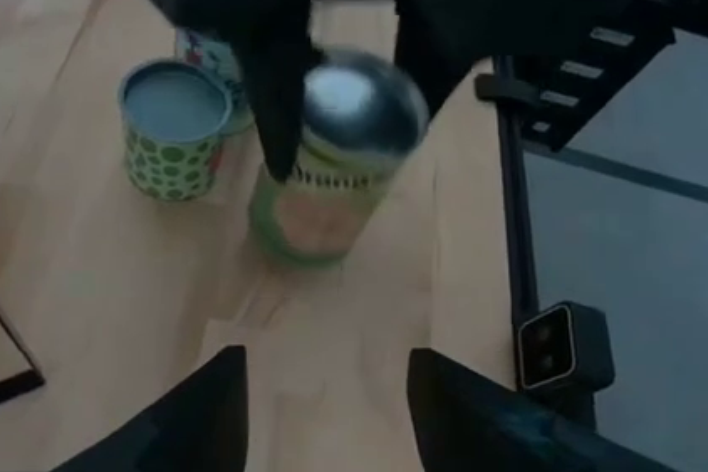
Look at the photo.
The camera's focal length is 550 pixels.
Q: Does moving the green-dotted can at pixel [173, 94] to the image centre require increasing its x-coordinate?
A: yes
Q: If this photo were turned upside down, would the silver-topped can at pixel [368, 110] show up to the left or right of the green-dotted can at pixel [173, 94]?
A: left
